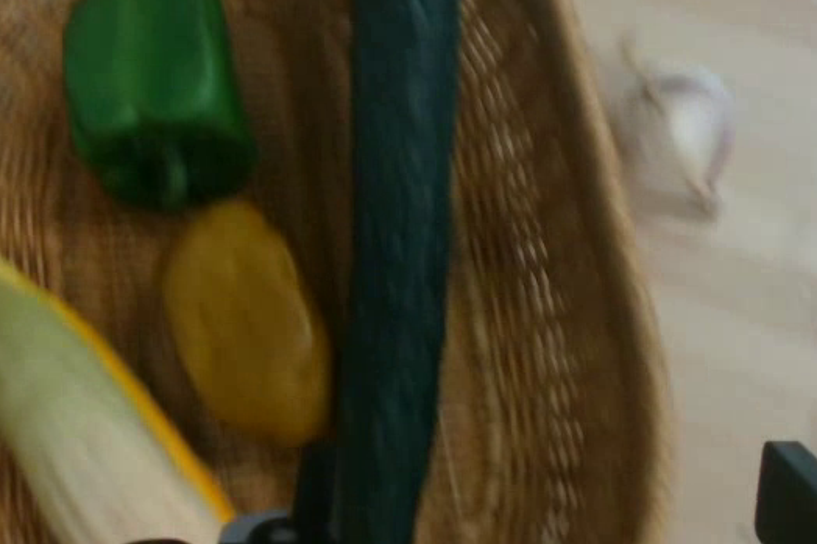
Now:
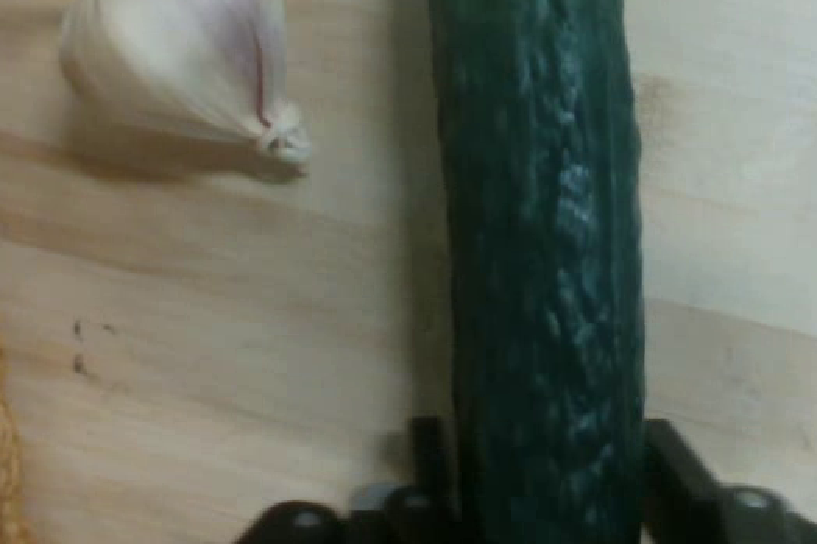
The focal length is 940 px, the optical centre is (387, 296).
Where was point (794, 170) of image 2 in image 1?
out of view
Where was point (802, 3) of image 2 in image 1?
out of view
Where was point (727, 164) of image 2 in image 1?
out of view
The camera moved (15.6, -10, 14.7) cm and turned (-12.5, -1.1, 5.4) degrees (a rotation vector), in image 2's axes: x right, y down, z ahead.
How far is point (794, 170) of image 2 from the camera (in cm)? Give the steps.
Same point in image 1: out of view, so can't triangulate
Depth by eye: about 18.8 cm
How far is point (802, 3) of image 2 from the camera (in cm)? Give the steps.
Same point in image 1: out of view, so can't triangulate
Depth by eye: about 18.8 cm
